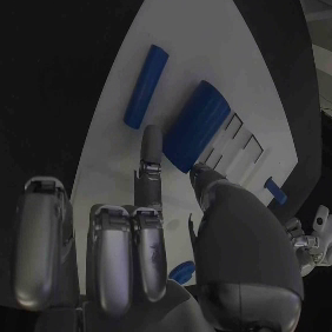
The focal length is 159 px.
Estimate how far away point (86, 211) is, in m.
0.149
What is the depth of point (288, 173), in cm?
29.8
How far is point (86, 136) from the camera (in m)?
0.118
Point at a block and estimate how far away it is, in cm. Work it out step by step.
Pixel: (195, 125)
Edge pixels: (178, 116), (211, 138)
Apparent span = √((211 - 178)² + (138 - 116)²) = 40 px
Physical span ≈ 3.1 cm
Depth = focal length × physical span / apparent span = 159 × 3.1 / 40 = 12.3 cm
